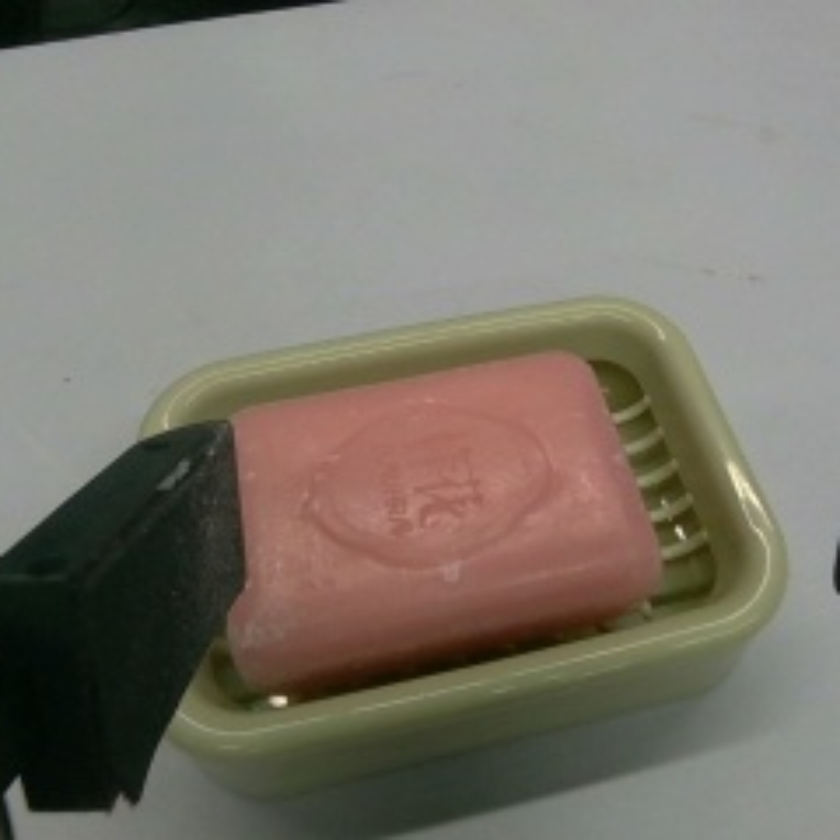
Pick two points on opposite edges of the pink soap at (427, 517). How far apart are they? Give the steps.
Physical span ≈ 5.3 cm
Endpoints: (400, 380), (456, 658)
Span in pixels = sqrt((456 - 400)^2 + (658 - 380)^2) = 284 px
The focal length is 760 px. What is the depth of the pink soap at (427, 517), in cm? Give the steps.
Distance = focal length * physical span / span in pixels = 760 * 5.3 / 284 = 14.2 cm
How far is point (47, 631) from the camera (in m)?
0.063
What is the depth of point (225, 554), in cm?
8.9
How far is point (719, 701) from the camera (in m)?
0.160
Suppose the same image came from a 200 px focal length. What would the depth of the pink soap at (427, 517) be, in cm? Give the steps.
Distance = focal length * physical span / span in pixels = 200 * 5.3 / 284 = 3.7 cm
